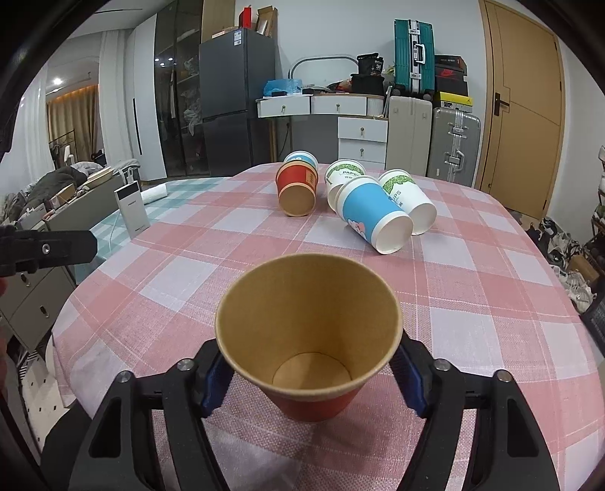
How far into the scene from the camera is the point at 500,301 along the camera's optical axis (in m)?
0.188

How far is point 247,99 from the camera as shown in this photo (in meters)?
1.458

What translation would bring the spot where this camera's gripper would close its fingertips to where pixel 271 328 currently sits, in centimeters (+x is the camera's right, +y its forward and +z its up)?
(-2.4, -0.5, -0.1)

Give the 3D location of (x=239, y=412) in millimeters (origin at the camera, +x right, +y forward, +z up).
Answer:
(-48, 123, -99)

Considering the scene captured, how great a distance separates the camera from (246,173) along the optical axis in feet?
1.903

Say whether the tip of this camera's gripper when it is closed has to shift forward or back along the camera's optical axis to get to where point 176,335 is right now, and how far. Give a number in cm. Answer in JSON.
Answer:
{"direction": "forward", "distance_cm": 4.2}

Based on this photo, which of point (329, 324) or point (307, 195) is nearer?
point (329, 324)

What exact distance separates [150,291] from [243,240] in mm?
137

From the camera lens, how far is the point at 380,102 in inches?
50.84

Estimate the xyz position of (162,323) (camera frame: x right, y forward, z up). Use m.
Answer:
(-0.141, 0.180, -0.059)

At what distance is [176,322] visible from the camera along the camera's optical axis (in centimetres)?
18.3

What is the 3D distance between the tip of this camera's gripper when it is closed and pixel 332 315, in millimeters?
12

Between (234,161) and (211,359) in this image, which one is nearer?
(211,359)

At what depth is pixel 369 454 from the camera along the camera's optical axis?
99mm

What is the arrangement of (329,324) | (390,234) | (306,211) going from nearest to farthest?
1. (329,324)
2. (390,234)
3. (306,211)

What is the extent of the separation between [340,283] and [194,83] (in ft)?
8.289

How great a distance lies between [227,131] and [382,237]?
195.2cm

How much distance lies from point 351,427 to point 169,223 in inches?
15.80

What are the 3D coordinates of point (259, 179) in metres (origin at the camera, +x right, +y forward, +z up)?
(-0.124, 0.517, 0.193)

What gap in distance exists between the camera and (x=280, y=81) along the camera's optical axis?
4.966ft

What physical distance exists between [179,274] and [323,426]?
22.2 centimetres

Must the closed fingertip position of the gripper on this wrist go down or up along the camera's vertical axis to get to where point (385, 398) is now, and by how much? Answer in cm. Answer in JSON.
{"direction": "down", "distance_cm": 5.5}

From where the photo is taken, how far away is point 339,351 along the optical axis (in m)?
0.142

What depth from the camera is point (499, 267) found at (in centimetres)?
23.5

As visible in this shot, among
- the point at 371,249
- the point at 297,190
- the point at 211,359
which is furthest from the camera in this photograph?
the point at 297,190

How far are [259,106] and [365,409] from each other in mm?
1945

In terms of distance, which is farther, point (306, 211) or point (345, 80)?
point (345, 80)
